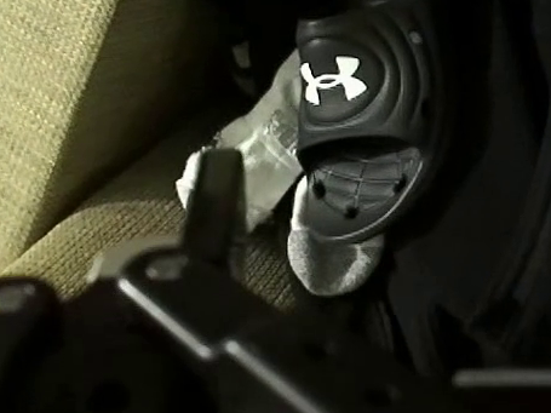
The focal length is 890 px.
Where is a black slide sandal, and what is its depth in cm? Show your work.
Location: (372, 51)
Edge pixels: (296, 33), (445, 48)
Apparent size = √((445 - 296)² + (48 - 33)²) = 150 px
True size ≈ 9.5 cm
Depth = focal length × true size / apparent size = 890 × 9.5 / 150 = 56.4 cm
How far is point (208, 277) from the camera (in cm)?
11.5
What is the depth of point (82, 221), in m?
0.666
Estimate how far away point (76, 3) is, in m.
0.605
